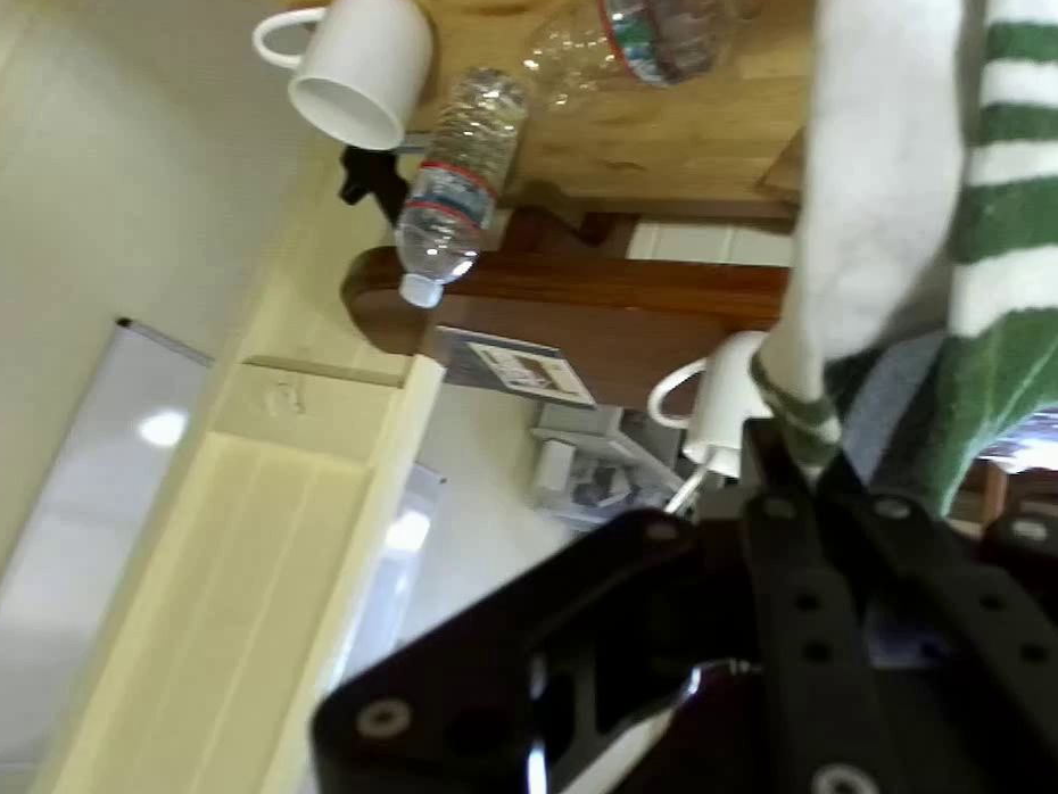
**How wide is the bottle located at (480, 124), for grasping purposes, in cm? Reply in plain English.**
Edge to edge, the bottle located at (480, 124) spans 6.1 centimeters.

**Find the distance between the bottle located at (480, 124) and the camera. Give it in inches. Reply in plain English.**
The camera is separated from the bottle located at (480, 124) by 25.6 inches.

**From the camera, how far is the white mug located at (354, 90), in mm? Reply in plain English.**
From where the picture was taken, the white mug located at (354, 90) is about 562 millimeters away.

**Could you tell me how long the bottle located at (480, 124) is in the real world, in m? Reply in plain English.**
Physically, the bottle located at (480, 124) is about 0.200 meters in length.

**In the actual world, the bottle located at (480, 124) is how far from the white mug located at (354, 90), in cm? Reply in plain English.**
The distance from the bottle located at (480, 124) to the white mug located at (354, 90) is 11.2 centimeters.

